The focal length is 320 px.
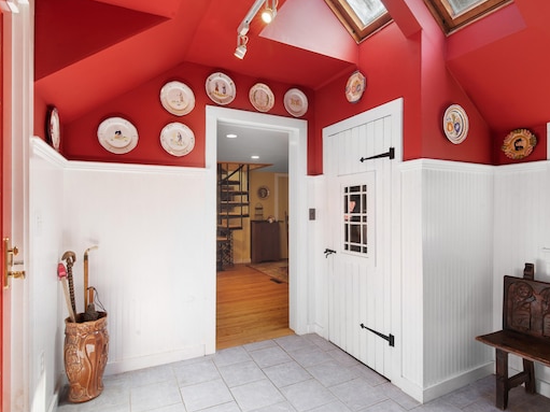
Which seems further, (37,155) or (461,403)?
(461,403)

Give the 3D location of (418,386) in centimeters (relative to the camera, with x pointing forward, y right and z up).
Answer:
(218, 99, -124)

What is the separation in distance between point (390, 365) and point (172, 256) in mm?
1944

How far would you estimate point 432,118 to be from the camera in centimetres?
220

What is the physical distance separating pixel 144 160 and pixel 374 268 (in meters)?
2.08

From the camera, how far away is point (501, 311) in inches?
98.4

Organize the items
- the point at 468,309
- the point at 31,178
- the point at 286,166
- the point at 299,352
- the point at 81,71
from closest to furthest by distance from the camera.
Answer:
1. the point at 31,178
2. the point at 81,71
3. the point at 468,309
4. the point at 299,352
5. the point at 286,166

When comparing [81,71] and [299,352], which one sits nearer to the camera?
[81,71]

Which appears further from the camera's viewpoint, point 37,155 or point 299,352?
point 299,352

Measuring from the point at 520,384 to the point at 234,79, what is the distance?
3.31 meters

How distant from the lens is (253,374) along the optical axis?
255 centimetres

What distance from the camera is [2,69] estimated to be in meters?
1.40

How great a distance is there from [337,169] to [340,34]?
115 centimetres

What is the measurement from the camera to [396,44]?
235cm

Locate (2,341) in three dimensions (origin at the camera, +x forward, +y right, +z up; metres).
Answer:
(1.41, -1.15, -0.57)

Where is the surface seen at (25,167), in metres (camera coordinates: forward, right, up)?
(1.49, -1.12, 0.18)

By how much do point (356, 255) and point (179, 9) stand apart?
221cm

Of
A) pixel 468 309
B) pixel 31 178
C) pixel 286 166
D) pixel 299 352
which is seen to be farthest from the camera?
pixel 286 166

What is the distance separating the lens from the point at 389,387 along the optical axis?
233 cm

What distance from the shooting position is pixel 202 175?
285 centimetres

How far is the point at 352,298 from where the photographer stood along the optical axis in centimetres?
283

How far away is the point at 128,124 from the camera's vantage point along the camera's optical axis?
8.57 ft

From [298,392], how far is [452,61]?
8.58 ft
